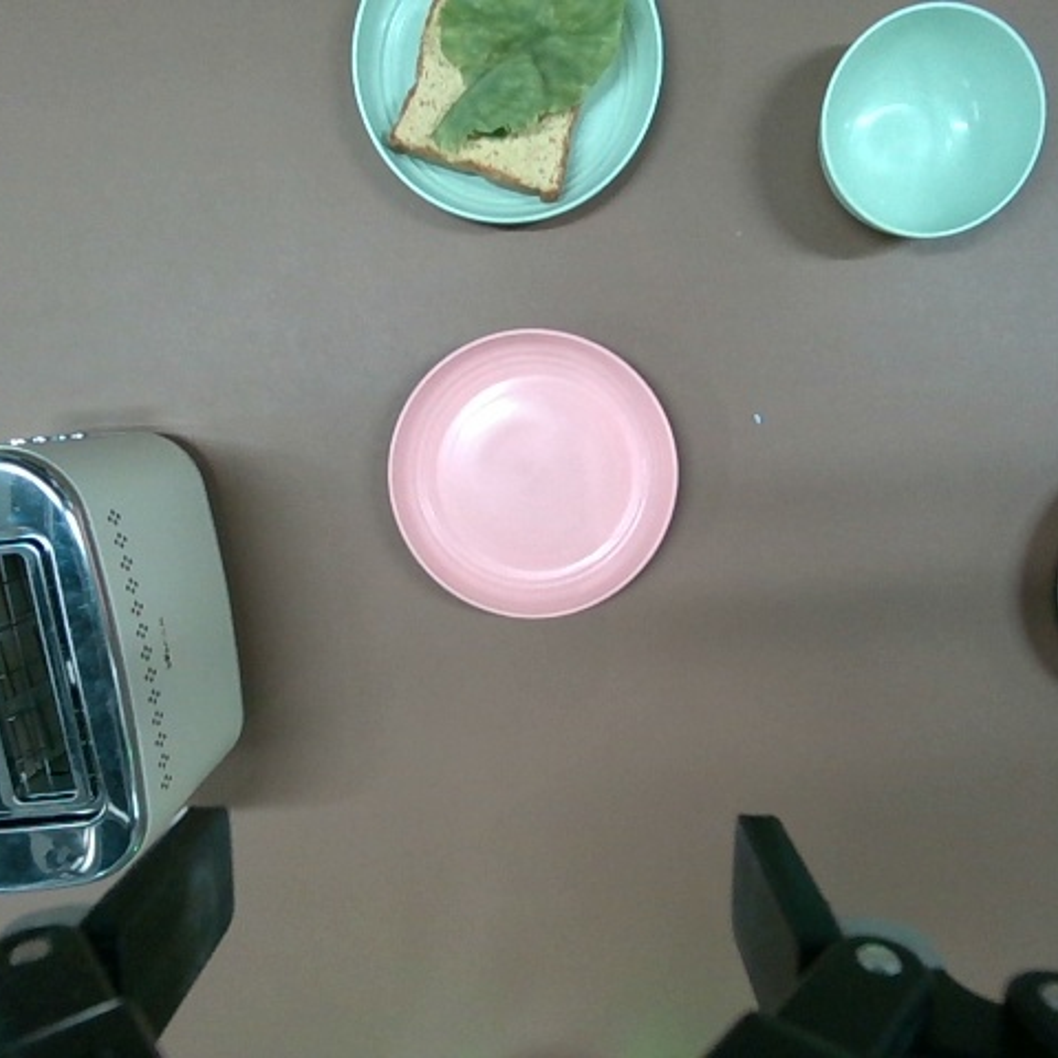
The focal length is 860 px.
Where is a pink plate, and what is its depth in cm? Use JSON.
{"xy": [534, 461], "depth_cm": 60.8}
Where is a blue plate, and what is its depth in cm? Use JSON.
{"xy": [616, 115], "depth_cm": 55.7}
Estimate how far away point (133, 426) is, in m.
0.610
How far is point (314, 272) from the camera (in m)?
0.590
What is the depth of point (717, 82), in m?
0.563
